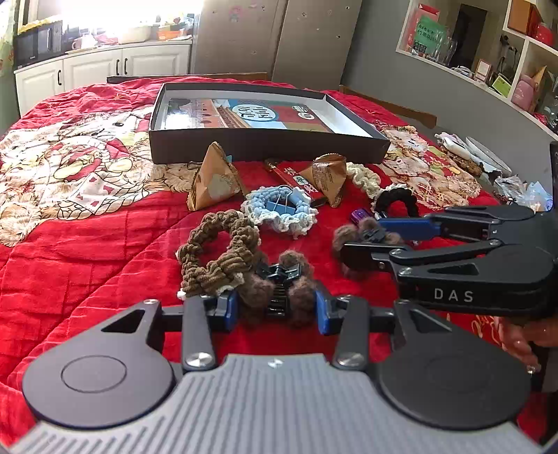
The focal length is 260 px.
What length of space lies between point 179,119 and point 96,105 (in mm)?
203

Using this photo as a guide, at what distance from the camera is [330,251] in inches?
8.36

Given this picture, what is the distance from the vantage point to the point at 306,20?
1128 millimetres

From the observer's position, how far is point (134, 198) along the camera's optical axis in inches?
8.34

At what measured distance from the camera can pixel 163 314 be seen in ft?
0.302

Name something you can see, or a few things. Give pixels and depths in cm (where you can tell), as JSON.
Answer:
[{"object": "brown scrunchie", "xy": [216, 250]}, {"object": "red quilt", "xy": [86, 250], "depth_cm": 16.0}, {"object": "paper-wrapped packets", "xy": [212, 184], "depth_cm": 21.8}]

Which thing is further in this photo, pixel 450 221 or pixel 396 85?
pixel 396 85

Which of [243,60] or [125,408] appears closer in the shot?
[125,408]

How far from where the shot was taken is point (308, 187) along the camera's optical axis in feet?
0.852

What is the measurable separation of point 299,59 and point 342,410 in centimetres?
159.8

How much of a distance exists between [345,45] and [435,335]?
5.629 feet

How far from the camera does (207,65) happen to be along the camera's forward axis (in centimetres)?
117.4

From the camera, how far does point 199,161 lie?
27.5cm

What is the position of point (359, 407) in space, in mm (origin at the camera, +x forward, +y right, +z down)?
(43, 18, 39)

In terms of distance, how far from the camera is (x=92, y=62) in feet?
3.670

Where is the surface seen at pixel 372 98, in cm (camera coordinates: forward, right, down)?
(85.1, 36.1, -46.3)

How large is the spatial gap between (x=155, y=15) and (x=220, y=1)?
81.7 cm
